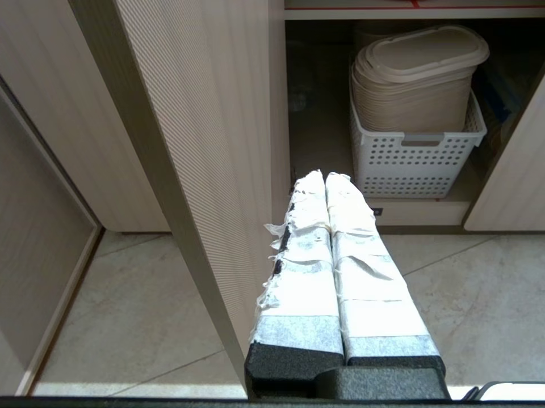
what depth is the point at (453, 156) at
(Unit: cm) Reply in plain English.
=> The range from the camera to the point at (453, 156) is 75.2 centimetres.
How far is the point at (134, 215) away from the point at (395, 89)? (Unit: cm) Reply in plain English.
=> The point at (134, 215) and the point at (395, 89) are 63.0 centimetres apart.
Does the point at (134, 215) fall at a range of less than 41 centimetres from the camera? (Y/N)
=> N
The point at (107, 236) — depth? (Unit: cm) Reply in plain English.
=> The point at (107, 236) has a depth from the camera of 95.0 centimetres.
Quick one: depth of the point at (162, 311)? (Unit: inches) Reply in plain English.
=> From where the picture was taken, the point at (162, 311) is about 31.5 inches away.
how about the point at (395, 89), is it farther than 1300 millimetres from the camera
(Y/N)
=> N
